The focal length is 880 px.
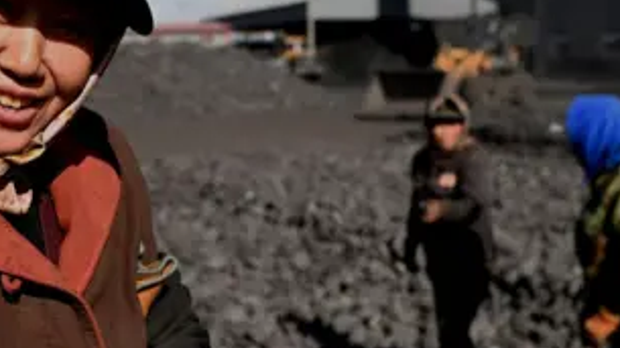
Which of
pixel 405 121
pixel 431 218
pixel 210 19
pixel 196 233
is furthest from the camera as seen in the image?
pixel 210 19

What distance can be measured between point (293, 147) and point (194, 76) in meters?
15.5

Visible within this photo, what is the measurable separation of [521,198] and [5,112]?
36.1 ft

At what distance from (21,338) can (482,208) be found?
13.0 ft

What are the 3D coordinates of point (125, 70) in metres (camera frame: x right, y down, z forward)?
(-7.07, -3.94, 33.50)

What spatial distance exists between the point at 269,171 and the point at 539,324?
322 inches

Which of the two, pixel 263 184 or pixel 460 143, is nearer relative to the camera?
pixel 460 143

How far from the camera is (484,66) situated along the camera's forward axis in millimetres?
29449

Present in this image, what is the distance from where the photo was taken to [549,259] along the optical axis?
26.9ft

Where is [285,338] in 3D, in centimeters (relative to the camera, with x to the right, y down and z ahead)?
(-18, 124, 653)

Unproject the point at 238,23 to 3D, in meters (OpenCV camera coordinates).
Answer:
(-4.62, -9.71, 57.18)

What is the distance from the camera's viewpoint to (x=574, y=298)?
700 centimetres

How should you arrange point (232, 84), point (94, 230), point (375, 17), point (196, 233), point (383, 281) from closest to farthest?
1. point (94, 230)
2. point (383, 281)
3. point (196, 233)
4. point (232, 84)
5. point (375, 17)

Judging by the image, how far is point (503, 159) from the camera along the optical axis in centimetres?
1615

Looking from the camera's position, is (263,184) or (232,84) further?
(232,84)

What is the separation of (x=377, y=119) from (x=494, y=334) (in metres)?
18.6

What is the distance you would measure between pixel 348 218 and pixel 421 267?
2107 mm

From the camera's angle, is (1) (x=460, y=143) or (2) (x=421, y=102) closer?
(1) (x=460, y=143)

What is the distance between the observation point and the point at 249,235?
32.4 ft

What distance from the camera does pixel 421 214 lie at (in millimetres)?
5145

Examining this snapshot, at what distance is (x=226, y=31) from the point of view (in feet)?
203

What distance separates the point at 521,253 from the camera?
8541mm

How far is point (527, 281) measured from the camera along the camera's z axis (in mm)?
7587
